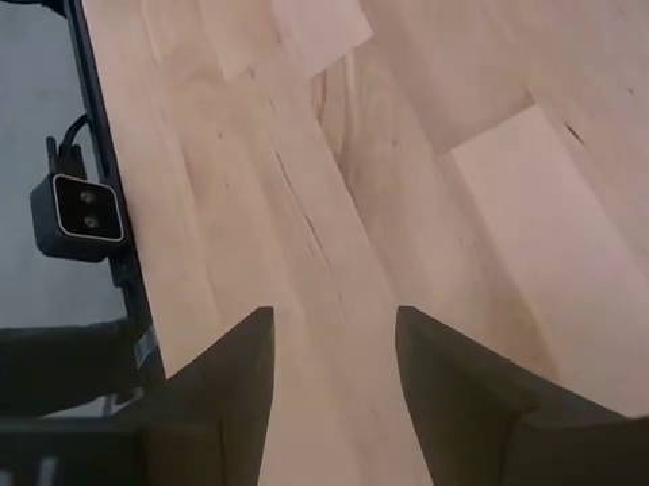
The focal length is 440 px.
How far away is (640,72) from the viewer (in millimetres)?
181

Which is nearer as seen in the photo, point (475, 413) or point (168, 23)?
point (475, 413)

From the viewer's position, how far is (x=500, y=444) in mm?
64

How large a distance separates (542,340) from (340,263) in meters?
0.10

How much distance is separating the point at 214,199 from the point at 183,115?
68 millimetres

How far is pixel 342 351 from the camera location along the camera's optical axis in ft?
0.71

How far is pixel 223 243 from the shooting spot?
0.26 metres

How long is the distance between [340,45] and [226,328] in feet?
0.56

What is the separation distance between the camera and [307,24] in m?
0.25

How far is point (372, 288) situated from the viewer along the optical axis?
215 millimetres

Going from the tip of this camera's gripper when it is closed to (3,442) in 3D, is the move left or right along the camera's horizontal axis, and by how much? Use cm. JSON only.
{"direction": "left", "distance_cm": 2.9}

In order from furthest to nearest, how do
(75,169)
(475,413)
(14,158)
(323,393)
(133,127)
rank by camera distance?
1. (14,158)
2. (133,127)
3. (75,169)
4. (323,393)
5. (475,413)

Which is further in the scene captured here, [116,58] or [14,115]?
[14,115]

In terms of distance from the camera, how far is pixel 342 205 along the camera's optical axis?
8.97 inches

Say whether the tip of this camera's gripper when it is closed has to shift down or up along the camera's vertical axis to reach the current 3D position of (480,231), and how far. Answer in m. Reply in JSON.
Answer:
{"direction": "up", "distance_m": 0.024}

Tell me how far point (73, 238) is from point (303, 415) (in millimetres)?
169

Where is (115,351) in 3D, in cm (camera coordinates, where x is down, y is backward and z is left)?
(7.3, -28.4, 14.0)

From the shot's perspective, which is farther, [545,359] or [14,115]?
[14,115]

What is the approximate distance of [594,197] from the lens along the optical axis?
181 mm

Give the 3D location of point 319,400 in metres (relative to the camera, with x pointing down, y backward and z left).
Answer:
(0.078, -0.218, 0.003)

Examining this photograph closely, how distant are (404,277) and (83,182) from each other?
8.26 inches

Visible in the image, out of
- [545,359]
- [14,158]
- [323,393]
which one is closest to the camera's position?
[545,359]

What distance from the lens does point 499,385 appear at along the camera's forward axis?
0.07 m

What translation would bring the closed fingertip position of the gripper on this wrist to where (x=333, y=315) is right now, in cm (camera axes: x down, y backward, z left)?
(1.7, -11.2, -0.1)

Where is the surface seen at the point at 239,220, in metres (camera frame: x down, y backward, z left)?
(-0.013, -0.255, 0.050)

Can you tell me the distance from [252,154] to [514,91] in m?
0.14

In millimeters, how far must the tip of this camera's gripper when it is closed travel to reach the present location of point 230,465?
53
